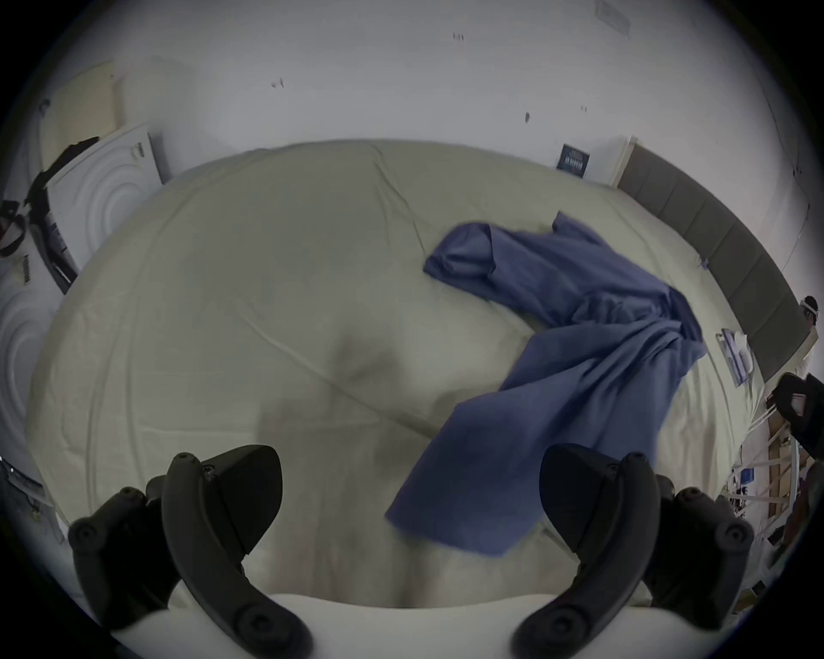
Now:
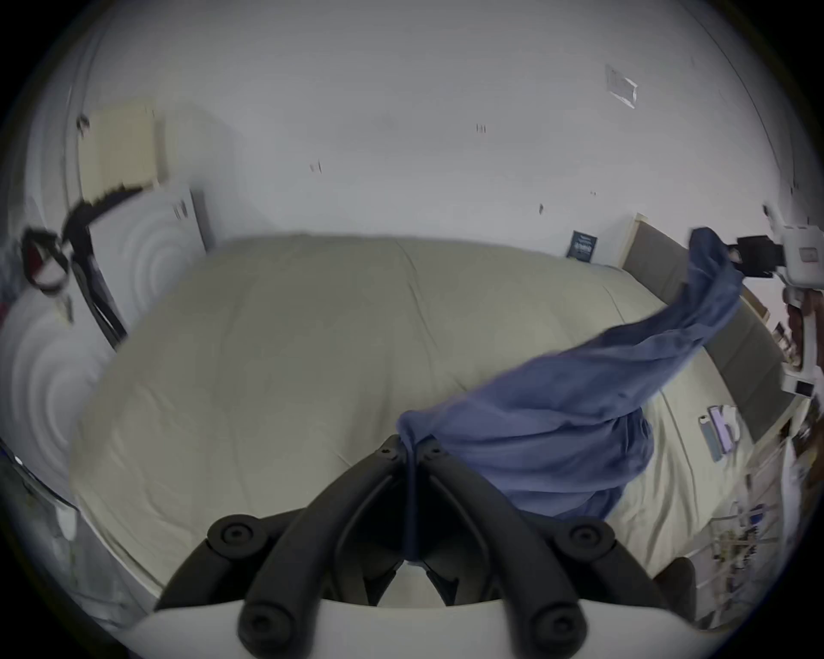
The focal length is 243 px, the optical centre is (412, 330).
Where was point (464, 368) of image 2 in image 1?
[437, 219]
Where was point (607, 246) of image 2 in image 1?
[600, 165]
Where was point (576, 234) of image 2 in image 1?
[566, 148]
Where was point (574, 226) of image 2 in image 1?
[565, 140]
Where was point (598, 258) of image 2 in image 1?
[591, 175]
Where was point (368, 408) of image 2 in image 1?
[296, 260]
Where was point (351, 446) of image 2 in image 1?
[262, 307]
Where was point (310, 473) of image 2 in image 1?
[202, 352]
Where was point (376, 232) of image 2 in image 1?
[343, 141]
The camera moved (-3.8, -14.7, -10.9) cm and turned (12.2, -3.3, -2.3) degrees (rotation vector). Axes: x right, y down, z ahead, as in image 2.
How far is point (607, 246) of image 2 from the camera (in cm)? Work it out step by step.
Match in image 1: (600, 165)
Lens distortion: too large to triangulate
Estimated depth ≈ 103.1 cm
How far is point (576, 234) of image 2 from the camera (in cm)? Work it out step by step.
Match in image 1: (566, 148)
Lens distortion: too large to triangulate
Estimated depth ≈ 100.3 cm
